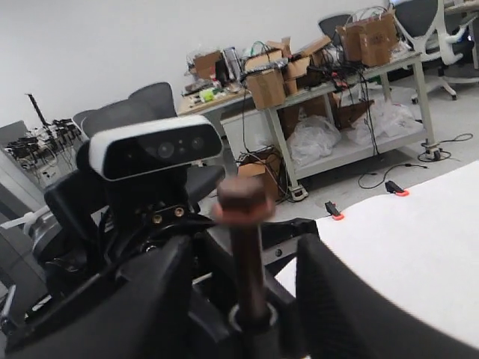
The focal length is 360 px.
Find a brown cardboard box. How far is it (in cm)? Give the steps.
Pixel: (265, 85)
Opposite edges: (262, 72), (272, 106)
Apparent span = sqrt((272 - 262)^2 + (106 - 72)^2) = 35 px
Actual span: about 19.9 cm
Distance = focal length * actual span / apparent span = 360 * 19.9 / 35 = 204.7 cm
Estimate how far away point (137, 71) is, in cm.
353.7
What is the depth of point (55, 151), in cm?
357.3
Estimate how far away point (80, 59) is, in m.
3.460
